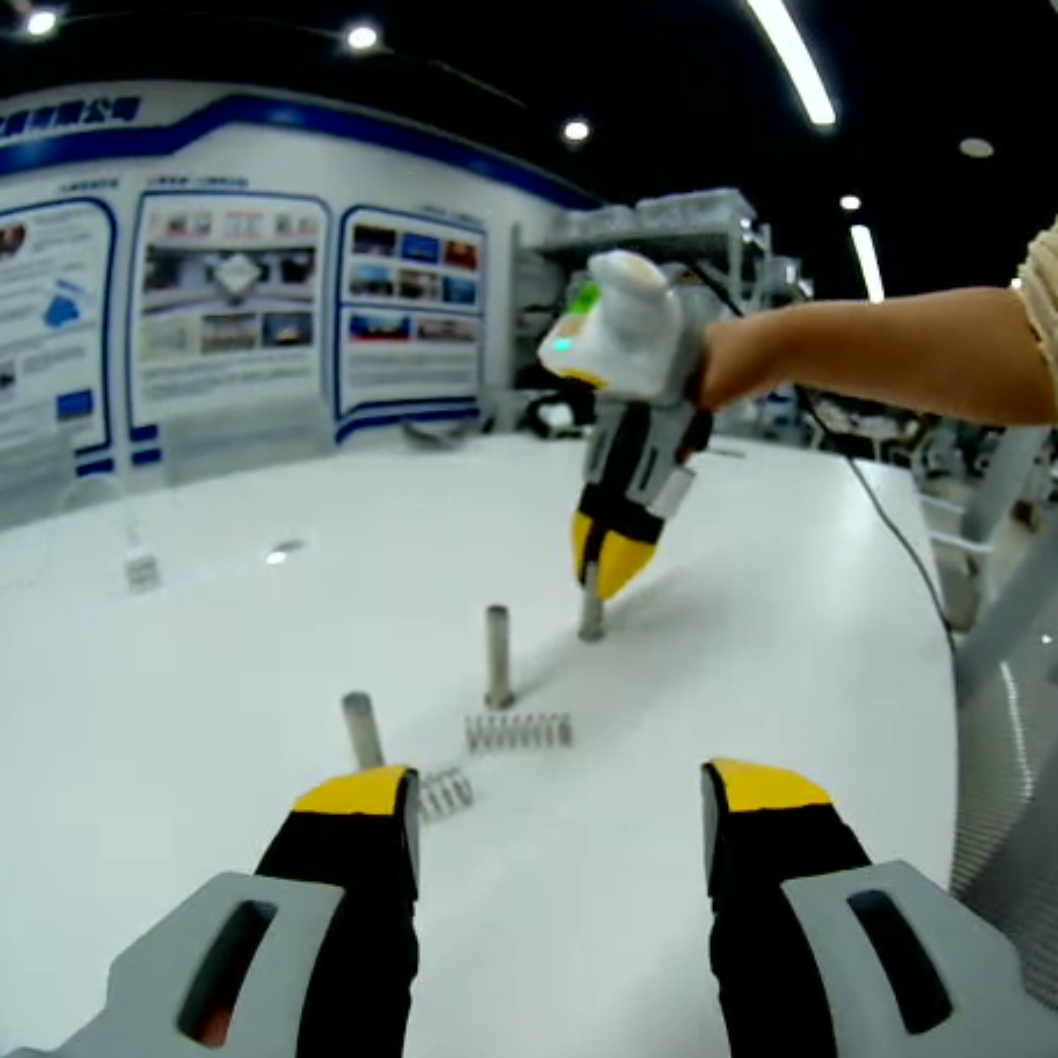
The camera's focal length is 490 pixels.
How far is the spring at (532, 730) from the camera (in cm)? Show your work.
Physical span ≈ 5.3 cm
Opposite edges: (466, 735), (571, 728)
Span in pixels = √((571 - 466)² + (735 - 728)²) = 105 px
Depth = focal length × physical span / span in pixels = 490 × 5.3 / 105 = 24.7 cm
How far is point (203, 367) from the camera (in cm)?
157.8
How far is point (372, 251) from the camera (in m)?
2.012
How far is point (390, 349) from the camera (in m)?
2.266
